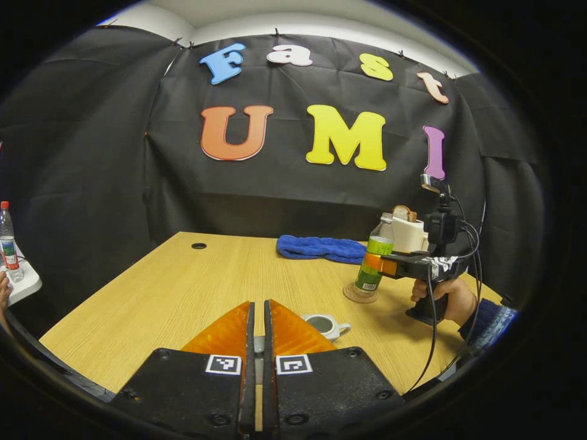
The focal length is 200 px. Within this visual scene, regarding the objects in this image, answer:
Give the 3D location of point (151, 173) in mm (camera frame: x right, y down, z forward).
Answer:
(-585, -232, 645)

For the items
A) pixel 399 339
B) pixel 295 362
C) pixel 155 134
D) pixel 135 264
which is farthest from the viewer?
pixel 155 134

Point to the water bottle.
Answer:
[369,278]

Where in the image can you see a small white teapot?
(323, 324)

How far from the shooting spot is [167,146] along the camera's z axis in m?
0.634

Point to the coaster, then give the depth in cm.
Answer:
[350, 294], 40.3 cm

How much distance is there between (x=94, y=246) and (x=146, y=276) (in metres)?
0.393

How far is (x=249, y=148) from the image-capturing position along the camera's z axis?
2.300 feet

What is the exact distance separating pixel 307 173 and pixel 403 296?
563 millimetres

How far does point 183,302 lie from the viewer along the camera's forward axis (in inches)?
11.68

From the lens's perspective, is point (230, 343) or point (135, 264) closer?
point (230, 343)

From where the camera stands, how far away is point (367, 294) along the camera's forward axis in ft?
1.270

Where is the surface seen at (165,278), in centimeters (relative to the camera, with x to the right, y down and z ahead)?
(-29.0, 15.7, 36.0)

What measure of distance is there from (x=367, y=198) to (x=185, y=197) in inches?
28.65

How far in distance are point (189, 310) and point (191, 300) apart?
3.3 cm

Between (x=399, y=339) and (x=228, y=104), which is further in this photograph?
(x=228, y=104)

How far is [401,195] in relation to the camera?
72.6 cm

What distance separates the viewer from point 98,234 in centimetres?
45.1

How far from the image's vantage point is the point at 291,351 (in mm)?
77

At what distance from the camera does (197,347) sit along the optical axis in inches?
2.77
